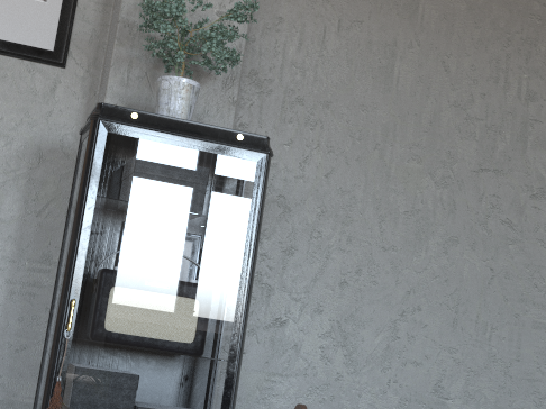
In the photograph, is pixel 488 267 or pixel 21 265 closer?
pixel 21 265

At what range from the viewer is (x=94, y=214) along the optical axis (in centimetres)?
291

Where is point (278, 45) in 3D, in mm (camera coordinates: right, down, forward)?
(18, -609, 3807)

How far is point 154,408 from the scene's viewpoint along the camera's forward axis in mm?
2909

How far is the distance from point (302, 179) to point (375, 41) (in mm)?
639

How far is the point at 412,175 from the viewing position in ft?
12.9

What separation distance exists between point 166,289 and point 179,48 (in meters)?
0.86

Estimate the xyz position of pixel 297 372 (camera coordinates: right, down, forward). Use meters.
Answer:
(0.09, 0.62, 3.70)

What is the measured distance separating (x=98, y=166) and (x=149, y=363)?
599 mm

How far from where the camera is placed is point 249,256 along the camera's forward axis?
3044 millimetres

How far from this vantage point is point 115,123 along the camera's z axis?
295 cm

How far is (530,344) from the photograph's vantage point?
402 cm

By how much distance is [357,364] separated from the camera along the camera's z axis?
3779 millimetres

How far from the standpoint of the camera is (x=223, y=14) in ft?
11.6

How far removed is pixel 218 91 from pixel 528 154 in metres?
1.38

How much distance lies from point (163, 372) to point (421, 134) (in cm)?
158

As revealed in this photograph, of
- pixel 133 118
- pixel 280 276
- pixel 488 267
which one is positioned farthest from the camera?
pixel 488 267

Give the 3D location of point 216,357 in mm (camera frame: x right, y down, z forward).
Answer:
(-171, 459, 2981)

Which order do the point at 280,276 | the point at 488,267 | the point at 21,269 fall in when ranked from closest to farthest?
the point at 21,269, the point at 280,276, the point at 488,267

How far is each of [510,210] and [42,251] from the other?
1.86 metres

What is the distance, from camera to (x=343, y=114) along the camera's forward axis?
386 centimetres

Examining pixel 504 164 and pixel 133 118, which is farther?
pixel 504 164

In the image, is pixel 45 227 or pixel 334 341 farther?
pixel 334 341
